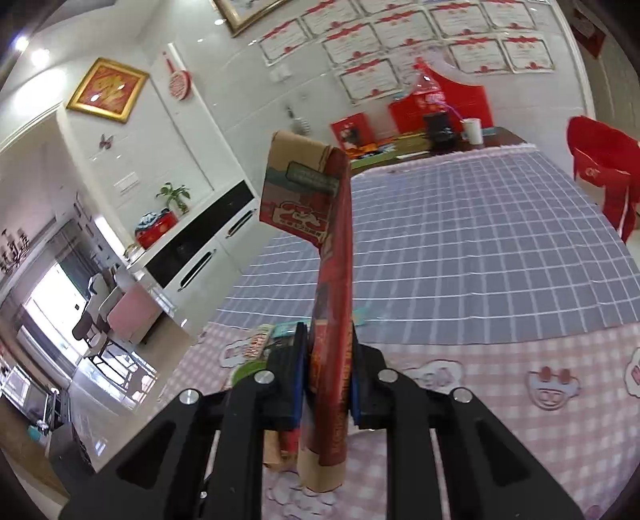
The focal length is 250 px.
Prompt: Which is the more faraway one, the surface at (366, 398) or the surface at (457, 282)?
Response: the surface at (457, 282)

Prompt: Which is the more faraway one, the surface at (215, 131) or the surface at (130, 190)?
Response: the surface at (215, 131)

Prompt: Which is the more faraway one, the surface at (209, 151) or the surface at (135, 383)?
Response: the surface at (135, 383)

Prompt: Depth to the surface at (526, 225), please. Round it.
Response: 30 centimeters

